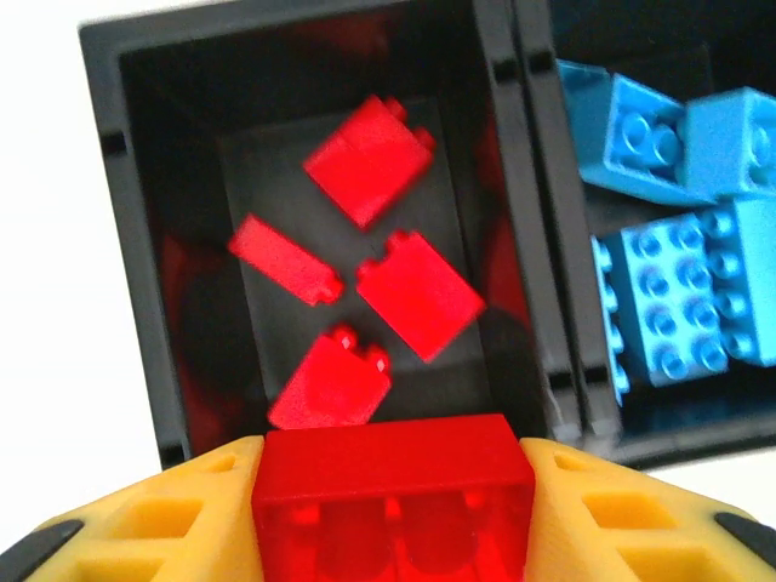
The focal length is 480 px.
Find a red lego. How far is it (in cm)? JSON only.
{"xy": [394, 485], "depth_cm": 7.3}
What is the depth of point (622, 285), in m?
0.194
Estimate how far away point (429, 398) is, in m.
0.211
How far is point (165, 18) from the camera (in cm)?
13.2
